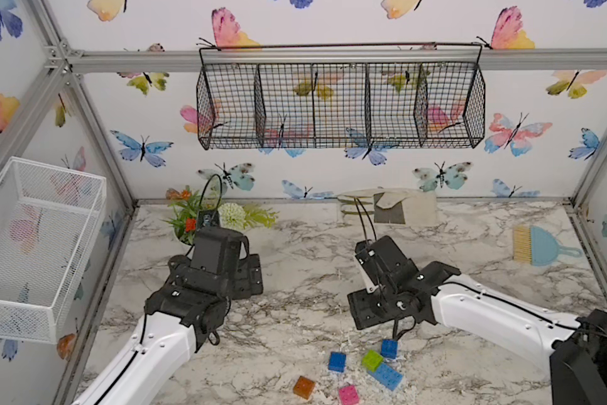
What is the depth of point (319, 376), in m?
0.934
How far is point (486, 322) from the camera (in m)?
0.577
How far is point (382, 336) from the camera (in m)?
0.989
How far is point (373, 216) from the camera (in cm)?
119.8
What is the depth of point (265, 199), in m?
1.271
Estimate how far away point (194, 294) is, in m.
0.593
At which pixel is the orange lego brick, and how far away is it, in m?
(304, 387), 0.900 m
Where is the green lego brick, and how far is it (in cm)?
(372, 360), 91.8 cm
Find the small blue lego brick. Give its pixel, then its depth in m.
(336, 361), 0.933 m
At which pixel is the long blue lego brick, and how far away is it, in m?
(386, 375), 0.921 m
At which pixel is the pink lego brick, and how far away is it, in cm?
(348, 394), 88.9 cm
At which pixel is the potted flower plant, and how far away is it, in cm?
(186, 205), 98.3 cm
